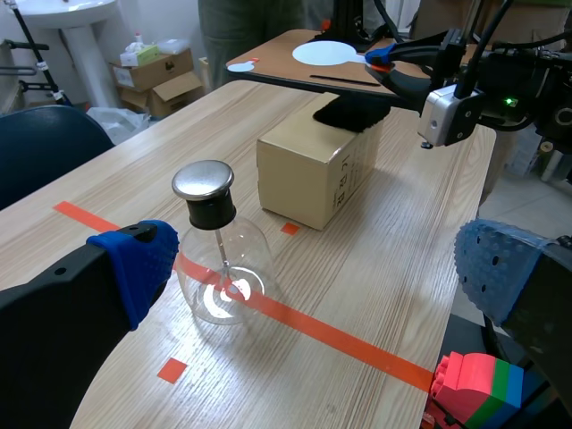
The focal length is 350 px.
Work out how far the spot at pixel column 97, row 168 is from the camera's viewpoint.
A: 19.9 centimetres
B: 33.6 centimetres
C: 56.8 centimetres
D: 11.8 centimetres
C: 56.8 centimetres
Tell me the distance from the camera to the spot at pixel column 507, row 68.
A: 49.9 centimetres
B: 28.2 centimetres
B: 28.2 centimetres
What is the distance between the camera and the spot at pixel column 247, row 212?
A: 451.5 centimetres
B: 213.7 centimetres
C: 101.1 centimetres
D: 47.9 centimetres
D: 47.9 centimetres
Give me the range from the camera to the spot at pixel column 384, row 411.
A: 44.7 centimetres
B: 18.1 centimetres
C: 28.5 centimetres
C: 28.5 centimetres
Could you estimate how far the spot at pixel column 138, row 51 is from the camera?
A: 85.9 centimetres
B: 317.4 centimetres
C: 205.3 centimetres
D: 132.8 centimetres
C: 205.3 centimetres
